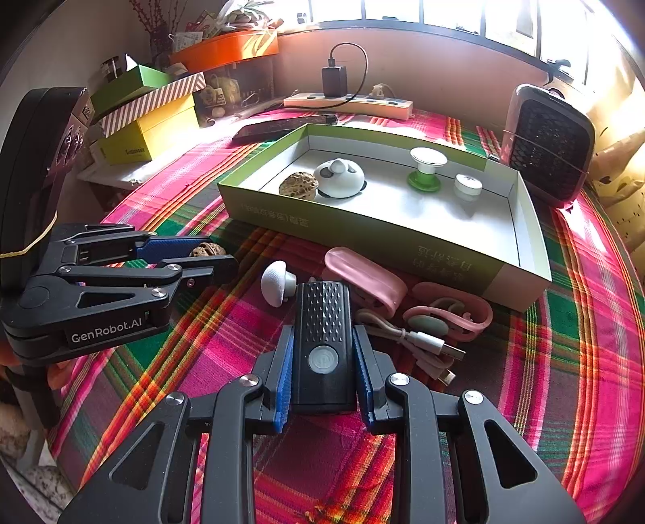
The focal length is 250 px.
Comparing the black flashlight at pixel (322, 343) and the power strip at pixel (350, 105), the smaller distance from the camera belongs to the black flashlight.
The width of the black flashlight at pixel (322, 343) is 2.5 centimetres.
